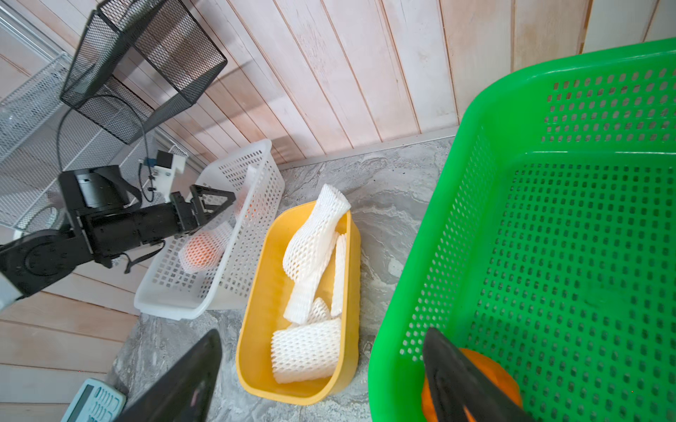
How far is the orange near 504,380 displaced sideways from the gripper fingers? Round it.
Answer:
right by 0.13 m
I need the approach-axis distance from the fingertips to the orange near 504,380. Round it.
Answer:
approx. 0.04 m
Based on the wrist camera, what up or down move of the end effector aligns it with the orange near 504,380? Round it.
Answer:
down by 0.10 m
